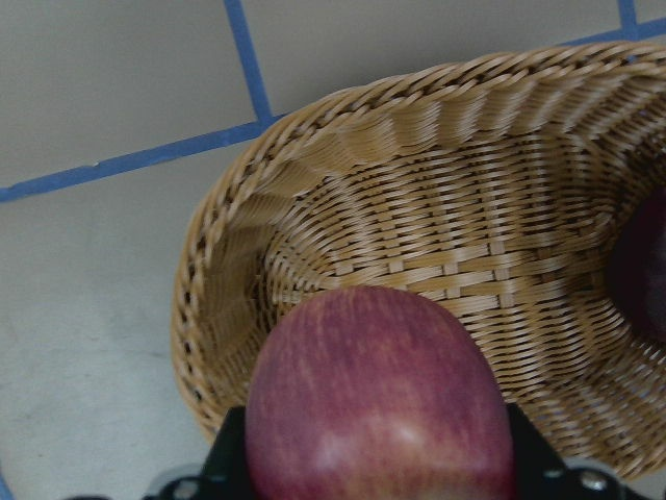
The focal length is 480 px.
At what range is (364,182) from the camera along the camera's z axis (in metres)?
0.290

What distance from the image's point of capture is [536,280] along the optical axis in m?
0.307

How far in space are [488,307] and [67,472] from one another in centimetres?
30.4

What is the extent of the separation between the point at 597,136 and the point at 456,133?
0.093m

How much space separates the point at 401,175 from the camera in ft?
0.958

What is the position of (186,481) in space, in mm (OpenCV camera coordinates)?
(-33, 51, 107)

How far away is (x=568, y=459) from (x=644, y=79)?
0.699 ft

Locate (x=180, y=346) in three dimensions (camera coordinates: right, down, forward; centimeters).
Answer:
(-7.8, 4.9, 24.4)

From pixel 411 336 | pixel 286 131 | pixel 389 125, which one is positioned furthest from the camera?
pixel 389 125

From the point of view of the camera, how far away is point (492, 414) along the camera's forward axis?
12.5cm

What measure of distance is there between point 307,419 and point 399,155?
0.663 ft

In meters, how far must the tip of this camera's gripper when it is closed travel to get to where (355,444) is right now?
0.045

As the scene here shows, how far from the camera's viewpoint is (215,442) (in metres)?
0.129

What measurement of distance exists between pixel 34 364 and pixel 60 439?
0.180 feet

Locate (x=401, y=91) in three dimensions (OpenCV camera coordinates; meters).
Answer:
(0.031, -0.075, 0.229)

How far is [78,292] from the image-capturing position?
310mm

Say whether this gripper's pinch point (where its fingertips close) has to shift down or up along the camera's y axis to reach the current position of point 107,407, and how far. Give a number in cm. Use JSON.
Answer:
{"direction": "down", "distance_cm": 4.8}

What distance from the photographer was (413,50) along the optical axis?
298mm

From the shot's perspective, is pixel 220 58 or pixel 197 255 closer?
pixel 197 255

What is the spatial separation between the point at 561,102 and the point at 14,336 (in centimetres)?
36.2

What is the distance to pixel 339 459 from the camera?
0.117 meters

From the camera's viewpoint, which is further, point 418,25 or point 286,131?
point 418,25

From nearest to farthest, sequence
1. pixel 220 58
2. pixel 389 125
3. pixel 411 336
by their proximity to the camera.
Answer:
pixel 411 336, pixel 389 125, pixel 220 58

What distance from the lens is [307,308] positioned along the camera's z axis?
15.5cm

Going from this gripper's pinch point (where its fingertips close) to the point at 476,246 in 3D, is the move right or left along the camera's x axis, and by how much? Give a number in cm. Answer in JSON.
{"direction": "right", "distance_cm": 7.6}

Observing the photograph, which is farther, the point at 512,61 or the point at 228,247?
the point at 228,247

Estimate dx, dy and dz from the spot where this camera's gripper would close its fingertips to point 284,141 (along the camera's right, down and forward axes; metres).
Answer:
(-0.036, -0.109, 0.068)
